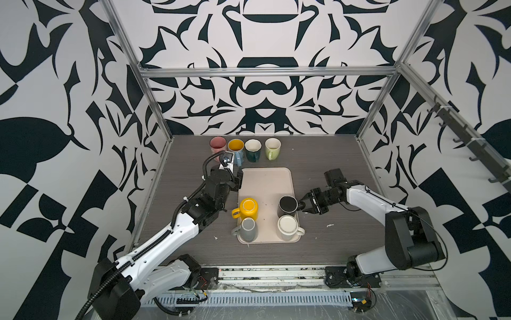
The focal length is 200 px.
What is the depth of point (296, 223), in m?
0.812
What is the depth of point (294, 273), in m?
0.769
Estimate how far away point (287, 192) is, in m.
0.987
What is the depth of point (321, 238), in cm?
85.3
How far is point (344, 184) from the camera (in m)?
0.677
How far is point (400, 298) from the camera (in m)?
0.715
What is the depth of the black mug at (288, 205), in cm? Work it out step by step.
Edges: (286, 215), (289, 195)
Physical size ≈ 8.7 cm
Size in pixels = sqrt((289 - 286)^2 + (215 - 195)^2) = 20 px
Distance from the camera = focal length * physical size / size in pixels = 200 * 8.7 / 20 = 87.0 cm
